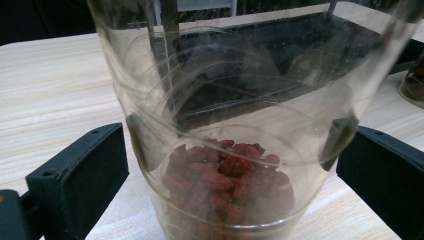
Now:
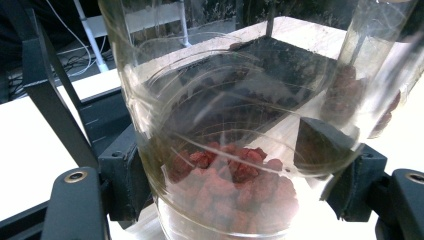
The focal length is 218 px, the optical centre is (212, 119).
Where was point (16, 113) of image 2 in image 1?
[88, 43]
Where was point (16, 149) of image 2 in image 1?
[86, 67]
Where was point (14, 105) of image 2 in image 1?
[86, 37]
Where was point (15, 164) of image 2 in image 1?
[84, 77]
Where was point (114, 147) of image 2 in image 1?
on the gripper
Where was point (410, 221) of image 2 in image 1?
on the gripper
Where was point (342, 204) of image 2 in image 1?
on the gripper
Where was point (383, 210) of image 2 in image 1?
on the gripper
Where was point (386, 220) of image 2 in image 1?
on the gripper
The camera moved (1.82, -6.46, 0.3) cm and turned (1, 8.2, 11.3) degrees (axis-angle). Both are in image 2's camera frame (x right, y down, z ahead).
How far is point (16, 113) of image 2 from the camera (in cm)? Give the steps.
Same point in image 1: (88, 43)
Lens distortion: small
Corrected for the turn = (88, 43) rotated by (-1, -8.2, -11.3) degrees = (30, 71)
Disparity in y = 71 - 113 = -42 px
Pixels from centre = 71 - 119 = -48 px
Depth = (focal length × move down - pixels from centre × move ahead) / disparity = (218 × (-6.46) - (-48) × 0.3) / (-42) = (-1408.28 - (-14.4)) / (-42) = -1393.88 / (-42) = 33.2 cm
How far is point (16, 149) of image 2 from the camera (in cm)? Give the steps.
Same point in image 1: (86, 67)
Lens distortion: small
Corrected for the turn = (86, 67) rotated by (-1, -8.2, -11.3) degrees = (32, 97)
Disparity in y = 97 - 149 = -52 px
Pixels from centre = 97 - 119 = -22 px
Depth = (focal length × move down - pixels from centre × move ahead) / disparity = (218 × (-6.46) - (-22) × 0.3) / (-52) = (-1408.28 - (-6.6)) / (-52) = -1401.68 / (-52) = 27.0 cm
